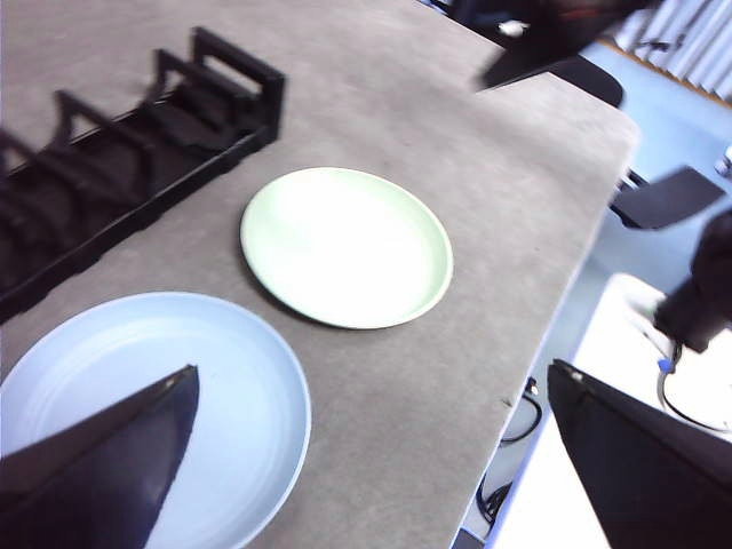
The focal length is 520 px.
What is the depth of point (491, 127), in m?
0.715
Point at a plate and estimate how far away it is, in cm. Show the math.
Location: (344, 245)
Opposite edges: (244, 214), (449, 282)
Span in pixels = sqrt((449 - 244)**2 + (282 - 214)**2) = 216 px
Real span ~ 20.5 cm
Distance from the camera = focal length * real span / span in pixels = 520 * 20.5 / 216 = 49.4 cm
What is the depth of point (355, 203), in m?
0.555
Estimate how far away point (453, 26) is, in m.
0.888
